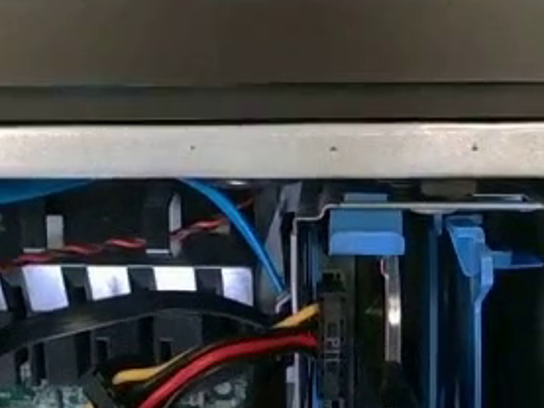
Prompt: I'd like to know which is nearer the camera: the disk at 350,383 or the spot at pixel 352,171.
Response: The spot at pixel 352,171.

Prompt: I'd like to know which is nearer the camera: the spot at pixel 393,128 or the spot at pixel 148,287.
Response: The spot at pixel 393,128.

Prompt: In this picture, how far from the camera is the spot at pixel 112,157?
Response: 6.1 inches.

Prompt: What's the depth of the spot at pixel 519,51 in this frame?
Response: 5.8 inches.

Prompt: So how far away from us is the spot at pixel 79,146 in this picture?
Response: 6.2 inches.

